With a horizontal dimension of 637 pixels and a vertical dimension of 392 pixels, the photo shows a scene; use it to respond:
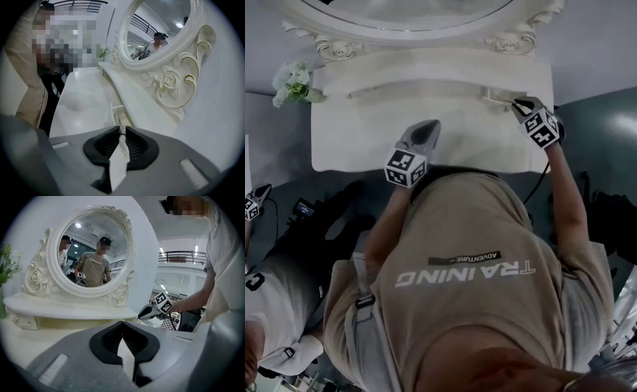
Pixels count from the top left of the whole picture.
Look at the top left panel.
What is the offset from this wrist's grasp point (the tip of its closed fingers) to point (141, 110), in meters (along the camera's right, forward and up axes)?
(0.065, 0.068, 0.013)

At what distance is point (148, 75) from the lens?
9.19 inches

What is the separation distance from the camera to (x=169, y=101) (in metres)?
0.174

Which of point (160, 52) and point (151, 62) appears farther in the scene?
point (151, 62)

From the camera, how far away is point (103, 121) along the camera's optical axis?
0.211 m

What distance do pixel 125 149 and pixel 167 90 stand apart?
238mm

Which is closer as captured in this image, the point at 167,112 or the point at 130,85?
the point at 167,112

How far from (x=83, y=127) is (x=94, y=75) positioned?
445mm

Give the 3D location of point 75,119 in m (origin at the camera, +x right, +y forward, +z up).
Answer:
(-0.184, 0.180, -0.085)

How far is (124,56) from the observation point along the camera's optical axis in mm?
342

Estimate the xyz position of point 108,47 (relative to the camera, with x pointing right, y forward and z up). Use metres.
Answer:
(-0.151, 0.472, 0.510)

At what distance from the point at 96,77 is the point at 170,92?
1.669 ft

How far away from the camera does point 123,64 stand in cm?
35.5

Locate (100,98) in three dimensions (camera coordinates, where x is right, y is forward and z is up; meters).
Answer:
(-0.118, 0.292, -0.006)

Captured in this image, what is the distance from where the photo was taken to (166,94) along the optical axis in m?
0.178

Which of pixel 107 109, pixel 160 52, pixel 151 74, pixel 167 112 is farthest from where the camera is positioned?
pixel 107 109

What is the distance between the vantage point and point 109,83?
1.372 ft

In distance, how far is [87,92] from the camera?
30.6 cm

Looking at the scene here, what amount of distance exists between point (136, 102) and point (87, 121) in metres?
0.196

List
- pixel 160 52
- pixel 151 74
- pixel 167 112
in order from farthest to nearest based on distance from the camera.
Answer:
pixel 151 74
pixel 167 112
pixel 160 52

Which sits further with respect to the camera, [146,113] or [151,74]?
[151,74]

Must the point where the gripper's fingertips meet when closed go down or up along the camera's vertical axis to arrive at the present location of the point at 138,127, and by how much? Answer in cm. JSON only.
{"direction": "down", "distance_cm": 2.1}

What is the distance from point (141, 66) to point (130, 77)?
0.114 meters

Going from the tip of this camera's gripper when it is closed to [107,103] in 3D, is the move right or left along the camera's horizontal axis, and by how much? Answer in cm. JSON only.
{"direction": "left", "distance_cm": 7.1}

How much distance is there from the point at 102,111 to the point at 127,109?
128 millimetres

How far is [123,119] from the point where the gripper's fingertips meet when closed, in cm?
11.9

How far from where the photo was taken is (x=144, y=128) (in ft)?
0.428
